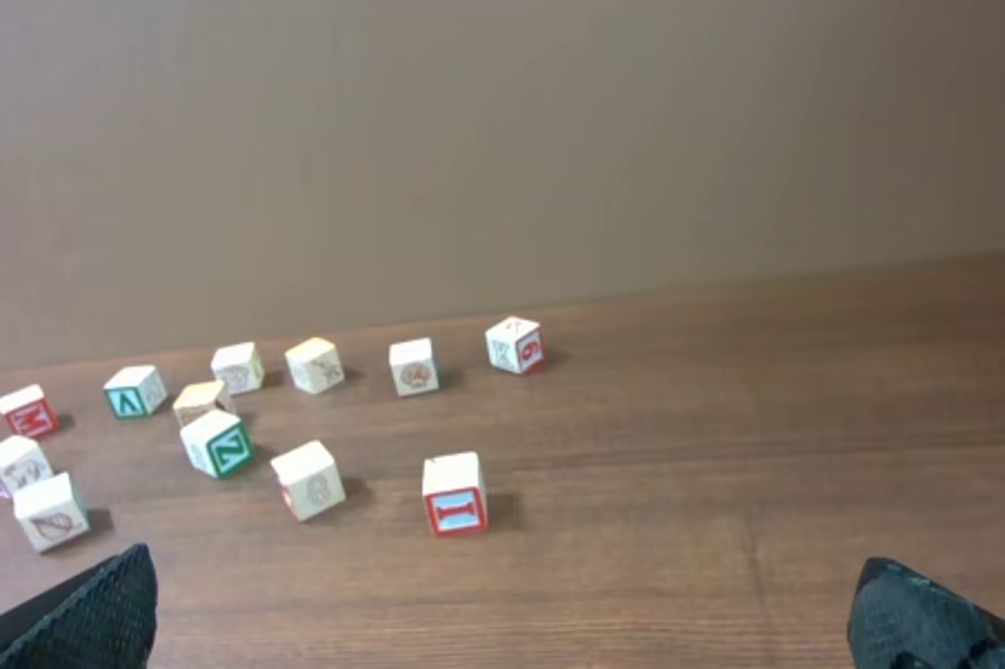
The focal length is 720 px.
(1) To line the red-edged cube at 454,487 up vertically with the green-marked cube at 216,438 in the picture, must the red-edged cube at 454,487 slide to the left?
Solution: Yes
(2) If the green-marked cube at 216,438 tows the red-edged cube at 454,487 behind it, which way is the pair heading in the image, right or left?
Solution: Left
